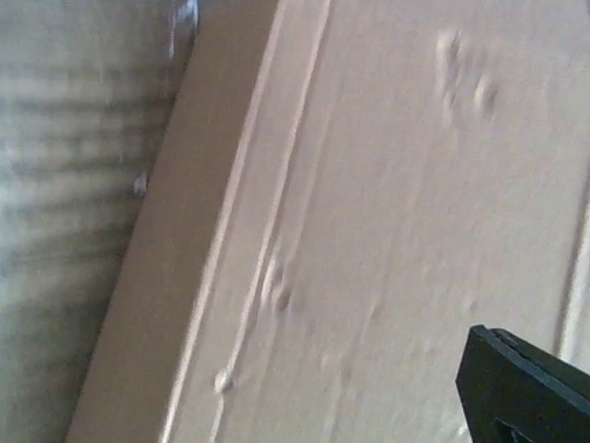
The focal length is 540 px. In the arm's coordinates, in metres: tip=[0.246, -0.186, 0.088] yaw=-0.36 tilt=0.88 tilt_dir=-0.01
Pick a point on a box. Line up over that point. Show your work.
Box: at (396, 146)
Where the gripper would land: (1, 262)
Gap right in the image ≈ 0.068 m
Gap up in the image ≈ 0.031 m
Image right, in the arm's axes = (cos(yaw), sin(yaw)) = (cos(-0.36), sin(-0.36)) = (0.936, -0.352)
Image up, in the arm's axes = (-sin(yaw), cos(yaw)) = (0.352, 0.936)
Move = gap right × image right + gap up × image up = 0.068 × (0.936, -0.352) + 0.031 × (0.352, 0.936) = (0.075, 0.005) m
Goal = tip + move = (0.246, -0.186) + (0.075, 0.005) = (0.321, -0.181) m
Distance to move = √(0.075² + 0.005²) = 0.075 m
Lined up before the move (within 0.02 m)? 0.075 ≥ 0.02, so no
